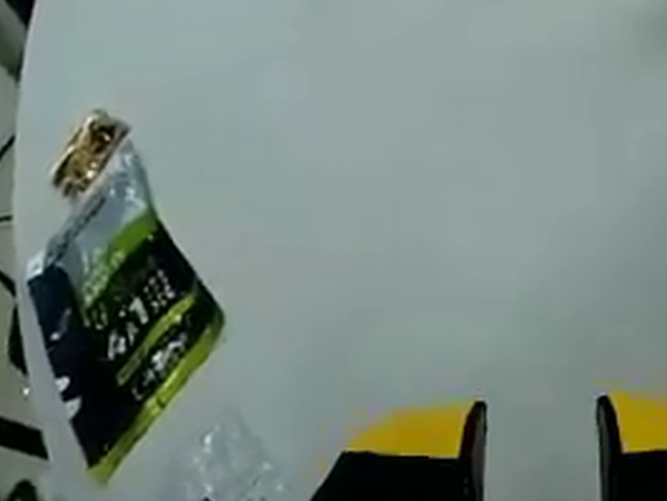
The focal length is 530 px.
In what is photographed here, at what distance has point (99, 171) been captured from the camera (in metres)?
0.308

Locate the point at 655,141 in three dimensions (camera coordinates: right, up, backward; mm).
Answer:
(114, 38, -160)

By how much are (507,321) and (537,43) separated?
12.4 cm

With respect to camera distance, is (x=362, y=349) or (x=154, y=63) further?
(x=154, y=63)

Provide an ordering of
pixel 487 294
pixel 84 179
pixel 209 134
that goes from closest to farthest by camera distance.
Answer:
pixel 487 294
pixel 209 134
pixel 84 179

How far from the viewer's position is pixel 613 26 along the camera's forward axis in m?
0.190

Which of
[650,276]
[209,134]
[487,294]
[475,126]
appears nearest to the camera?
[650,276]

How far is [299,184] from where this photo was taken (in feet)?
0.747

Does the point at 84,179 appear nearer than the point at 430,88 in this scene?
No

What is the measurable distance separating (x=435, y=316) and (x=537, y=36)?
132 mm

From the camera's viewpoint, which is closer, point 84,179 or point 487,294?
point 487,294

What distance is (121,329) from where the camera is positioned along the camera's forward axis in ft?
0.791

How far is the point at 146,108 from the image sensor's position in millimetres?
318

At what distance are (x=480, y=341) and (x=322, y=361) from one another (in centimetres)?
5.7

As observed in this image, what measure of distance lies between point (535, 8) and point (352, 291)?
15.3 centimetres

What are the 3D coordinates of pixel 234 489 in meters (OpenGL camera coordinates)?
(-0.044, -0.088, -0.183)

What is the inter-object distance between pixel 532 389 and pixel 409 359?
41 millimetres

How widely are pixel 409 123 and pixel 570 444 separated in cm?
14.0

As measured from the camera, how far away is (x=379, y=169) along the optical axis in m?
0.212

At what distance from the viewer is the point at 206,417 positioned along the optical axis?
20.1cm

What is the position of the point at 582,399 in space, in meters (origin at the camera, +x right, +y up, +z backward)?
(0.070, -0.047, -0.141)

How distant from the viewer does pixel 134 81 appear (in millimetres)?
344

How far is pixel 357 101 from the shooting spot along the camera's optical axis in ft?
0.770
